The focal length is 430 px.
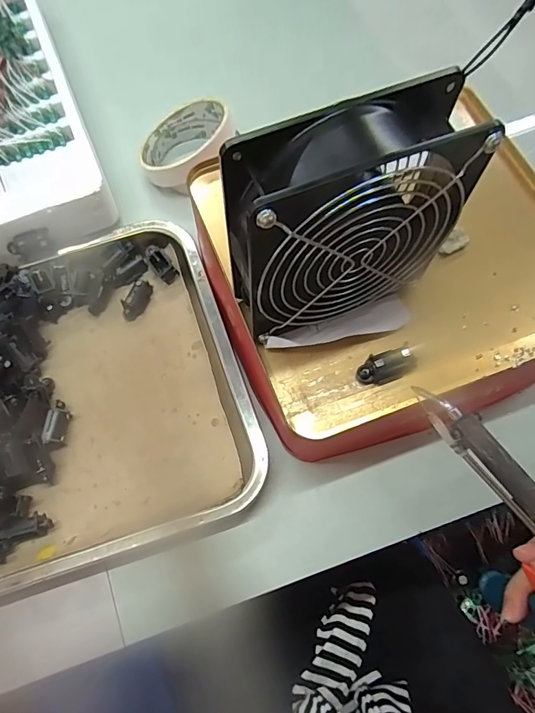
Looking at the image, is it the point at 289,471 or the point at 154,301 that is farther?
the point at 154,301

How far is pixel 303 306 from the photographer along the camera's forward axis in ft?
0.88

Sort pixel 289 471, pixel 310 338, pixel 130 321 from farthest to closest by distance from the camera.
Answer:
pixel 130 321
pixel 289 471
pixel 310 338

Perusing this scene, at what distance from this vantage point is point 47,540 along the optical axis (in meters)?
0.29

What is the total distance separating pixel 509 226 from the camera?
0.33 m

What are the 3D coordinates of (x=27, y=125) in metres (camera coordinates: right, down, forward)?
(-0.221, -0.205, 0.418)

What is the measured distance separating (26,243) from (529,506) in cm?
40.7

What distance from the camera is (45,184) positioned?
391 mm

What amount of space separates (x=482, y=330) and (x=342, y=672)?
326mm

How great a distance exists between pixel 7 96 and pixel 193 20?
0.28 metres

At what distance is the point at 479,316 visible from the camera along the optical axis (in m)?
0.30

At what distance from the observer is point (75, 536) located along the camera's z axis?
11.53 inches

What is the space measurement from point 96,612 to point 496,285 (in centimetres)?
35.6

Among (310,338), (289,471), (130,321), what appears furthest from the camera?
(130,321)

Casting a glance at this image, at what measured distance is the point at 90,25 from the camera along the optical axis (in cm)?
55.0

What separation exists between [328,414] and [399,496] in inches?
3.92

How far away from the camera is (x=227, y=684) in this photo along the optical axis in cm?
37.6

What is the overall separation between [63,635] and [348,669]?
0.855 ft

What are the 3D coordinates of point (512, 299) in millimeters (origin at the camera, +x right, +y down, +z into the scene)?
(163, -35, 306)

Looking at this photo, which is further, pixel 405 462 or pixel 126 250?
pixel 126 250

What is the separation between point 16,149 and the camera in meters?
0.41

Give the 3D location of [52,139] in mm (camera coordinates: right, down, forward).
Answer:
(-195, -191, 412)

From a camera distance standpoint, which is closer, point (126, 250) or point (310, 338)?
point (310, 338)
